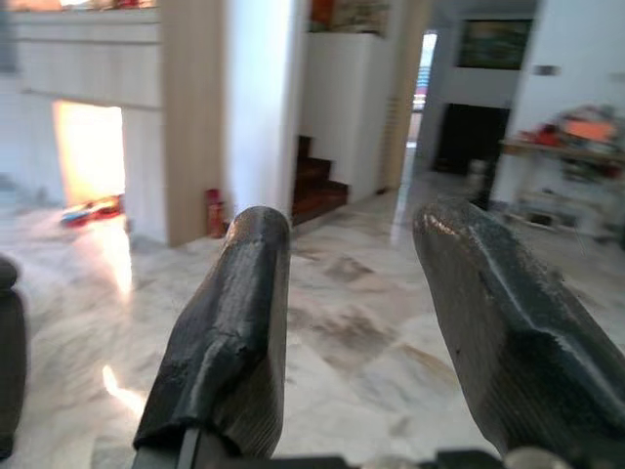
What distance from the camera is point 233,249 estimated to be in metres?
0.074

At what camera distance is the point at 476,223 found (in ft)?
0.252

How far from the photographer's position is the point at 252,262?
0.224 feet

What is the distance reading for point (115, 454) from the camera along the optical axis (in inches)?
39.19

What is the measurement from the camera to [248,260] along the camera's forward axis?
6.9cm

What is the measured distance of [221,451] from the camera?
6.4 centimetres

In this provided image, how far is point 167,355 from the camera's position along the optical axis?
6.6cm

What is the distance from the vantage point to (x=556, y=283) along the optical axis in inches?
2.50
